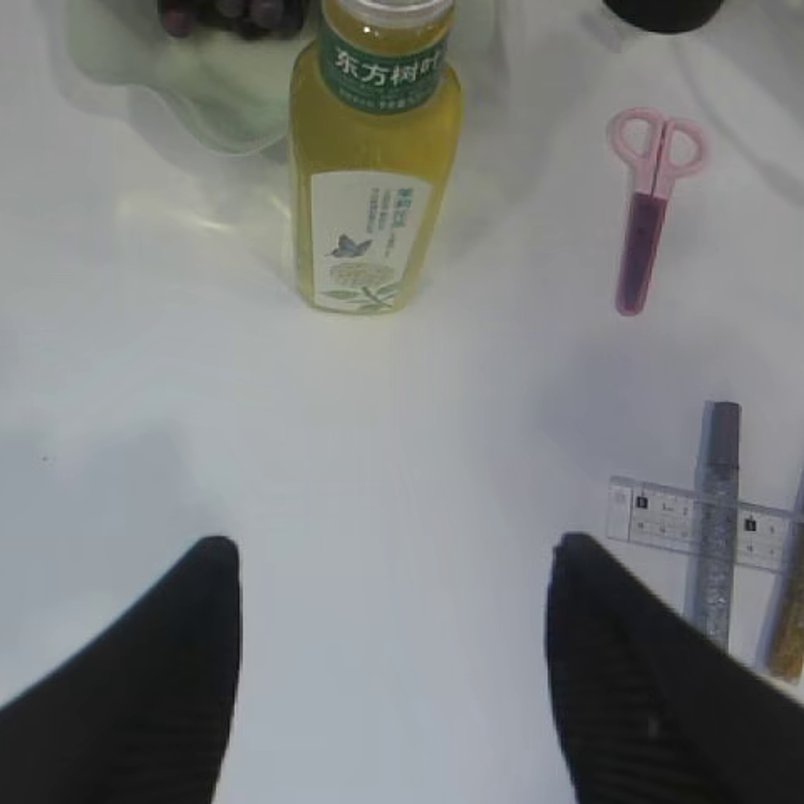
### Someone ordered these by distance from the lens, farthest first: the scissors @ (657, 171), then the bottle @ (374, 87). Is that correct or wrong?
correct

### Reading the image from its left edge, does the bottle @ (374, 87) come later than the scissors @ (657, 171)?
no

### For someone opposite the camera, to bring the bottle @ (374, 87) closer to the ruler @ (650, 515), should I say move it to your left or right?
left

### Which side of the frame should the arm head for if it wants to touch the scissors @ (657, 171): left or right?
right

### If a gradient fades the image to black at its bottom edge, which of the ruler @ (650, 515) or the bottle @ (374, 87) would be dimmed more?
the ruler

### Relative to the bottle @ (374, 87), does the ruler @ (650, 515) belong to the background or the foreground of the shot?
the background

